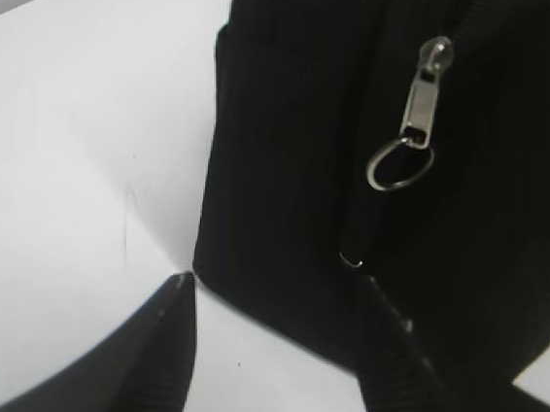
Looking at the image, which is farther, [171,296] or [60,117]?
[60,117]

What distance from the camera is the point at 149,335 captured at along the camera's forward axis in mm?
88

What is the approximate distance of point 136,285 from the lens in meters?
0.221

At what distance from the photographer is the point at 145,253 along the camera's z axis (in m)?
0.230

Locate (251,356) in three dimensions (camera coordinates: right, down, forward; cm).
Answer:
(-1.0, 6.4, 21.0)

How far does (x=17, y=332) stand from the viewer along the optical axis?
0.684 ft

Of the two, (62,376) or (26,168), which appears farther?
(26,168)

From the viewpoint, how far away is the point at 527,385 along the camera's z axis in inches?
9.02

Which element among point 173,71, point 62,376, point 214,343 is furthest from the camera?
point 173,71

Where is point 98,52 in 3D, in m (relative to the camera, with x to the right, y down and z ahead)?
(-0.112, -0.097, 0.298)

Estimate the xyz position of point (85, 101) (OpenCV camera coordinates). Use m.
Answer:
(-0.111, -0.061, 0.277)

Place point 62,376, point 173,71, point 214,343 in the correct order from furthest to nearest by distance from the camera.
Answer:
point 173,71, point 214,343, point 62,376

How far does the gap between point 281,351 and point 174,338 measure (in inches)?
4.80

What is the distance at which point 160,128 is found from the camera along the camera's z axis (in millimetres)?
269

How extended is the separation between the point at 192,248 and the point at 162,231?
0.058ft

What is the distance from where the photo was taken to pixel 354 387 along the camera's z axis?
0.678ft

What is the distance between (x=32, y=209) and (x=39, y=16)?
0.154 m

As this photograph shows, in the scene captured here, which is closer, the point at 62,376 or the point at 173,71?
the point at 62,376

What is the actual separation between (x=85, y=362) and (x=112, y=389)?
0.011 meters

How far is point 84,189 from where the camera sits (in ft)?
0.809

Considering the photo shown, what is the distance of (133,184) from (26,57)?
123mm

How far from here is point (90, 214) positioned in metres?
0.240

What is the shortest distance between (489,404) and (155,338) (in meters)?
0.055
